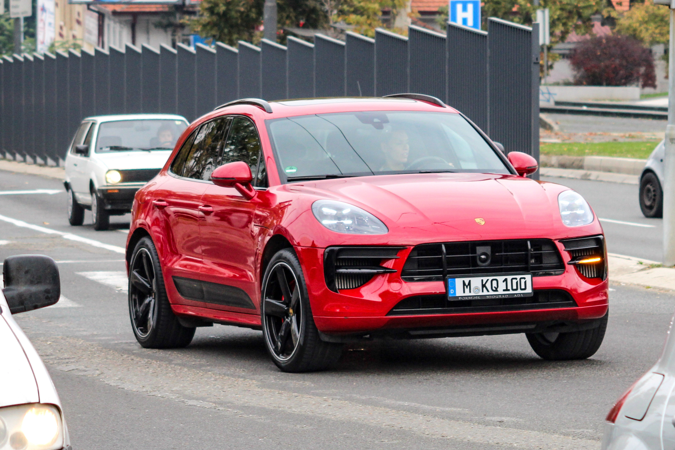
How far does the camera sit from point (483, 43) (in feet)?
73.0

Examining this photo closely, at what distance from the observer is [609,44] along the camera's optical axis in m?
71.3

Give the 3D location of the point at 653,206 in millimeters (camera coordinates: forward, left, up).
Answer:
(21304, -4144, 239)

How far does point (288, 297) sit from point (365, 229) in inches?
27.9

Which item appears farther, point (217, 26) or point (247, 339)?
point (217, 26)

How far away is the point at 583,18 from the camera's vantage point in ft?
254

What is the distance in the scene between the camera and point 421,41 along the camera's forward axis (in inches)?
975

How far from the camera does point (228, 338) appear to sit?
12129mm

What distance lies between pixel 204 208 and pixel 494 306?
7.72 feet

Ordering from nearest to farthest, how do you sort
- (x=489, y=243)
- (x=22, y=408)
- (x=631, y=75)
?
(x=22, y=408) < (x=489, y=243) < (x=631, y=75)

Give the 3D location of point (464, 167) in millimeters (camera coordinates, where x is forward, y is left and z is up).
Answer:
(10276, -802, 359)

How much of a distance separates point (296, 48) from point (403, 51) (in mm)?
5663

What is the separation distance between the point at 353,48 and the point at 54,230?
22.8ft

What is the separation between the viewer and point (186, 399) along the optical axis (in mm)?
9027

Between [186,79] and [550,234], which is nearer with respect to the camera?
[550,234]

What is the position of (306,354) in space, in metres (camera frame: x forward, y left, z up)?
(9.53, 0.18, -0.75)

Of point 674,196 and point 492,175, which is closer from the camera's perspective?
point 492,175

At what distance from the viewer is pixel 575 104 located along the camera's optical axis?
62.8 m

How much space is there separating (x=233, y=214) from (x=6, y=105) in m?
41.7

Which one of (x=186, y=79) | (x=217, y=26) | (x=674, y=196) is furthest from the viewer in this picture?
(x=217, y=26)

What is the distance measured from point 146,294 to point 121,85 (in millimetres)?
30797

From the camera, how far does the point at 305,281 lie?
30.5 feet

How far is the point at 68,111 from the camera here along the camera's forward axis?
45310mm
